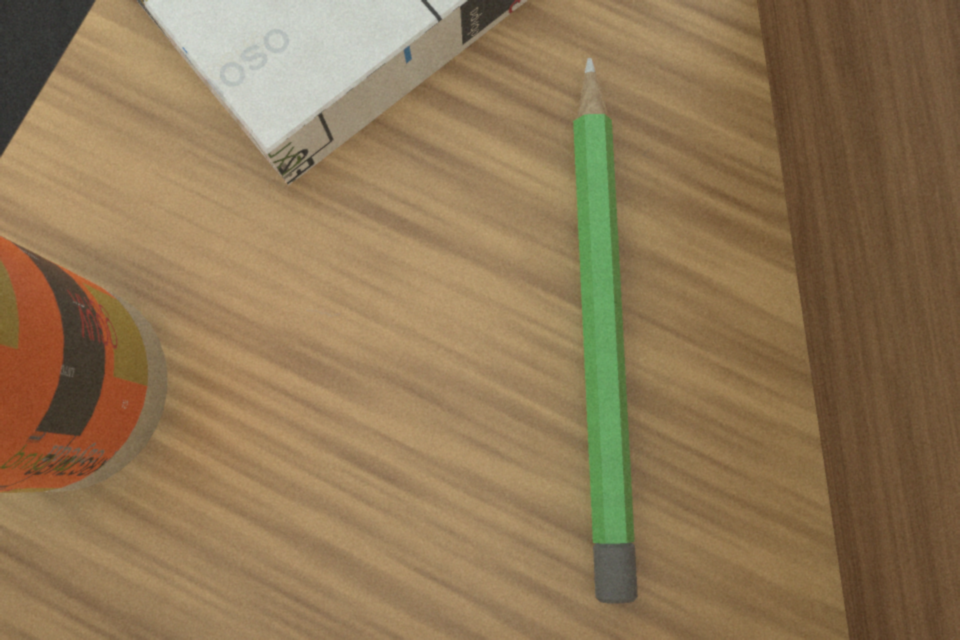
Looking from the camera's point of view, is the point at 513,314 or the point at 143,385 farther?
the point at 513,314

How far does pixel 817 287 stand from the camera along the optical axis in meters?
0.24

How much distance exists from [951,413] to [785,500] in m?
0.07

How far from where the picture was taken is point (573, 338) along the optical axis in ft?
0.83

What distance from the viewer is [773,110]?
0.26 metres

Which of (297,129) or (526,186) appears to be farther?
(526,186)

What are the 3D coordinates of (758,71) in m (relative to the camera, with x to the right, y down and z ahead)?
(0.077, -0.069, 0.267)

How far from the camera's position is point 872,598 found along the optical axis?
0.22 m

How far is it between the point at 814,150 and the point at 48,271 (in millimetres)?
179

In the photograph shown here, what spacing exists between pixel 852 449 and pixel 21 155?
0.23 meters

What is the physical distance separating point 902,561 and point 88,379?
17.8 centimetres

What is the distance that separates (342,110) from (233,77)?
2.8 centimetres

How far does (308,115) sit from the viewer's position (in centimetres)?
23.7

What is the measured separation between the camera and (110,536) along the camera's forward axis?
247 mm

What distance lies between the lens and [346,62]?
239 mm

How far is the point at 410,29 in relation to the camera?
0.24m

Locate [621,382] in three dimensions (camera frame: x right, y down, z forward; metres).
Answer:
(0.036, 0.016, 0.244)

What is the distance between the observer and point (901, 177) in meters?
0.19

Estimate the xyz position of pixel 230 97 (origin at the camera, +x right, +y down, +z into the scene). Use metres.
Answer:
(-0.062, -0.055, 0.238)

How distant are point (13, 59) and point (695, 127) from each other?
730mm
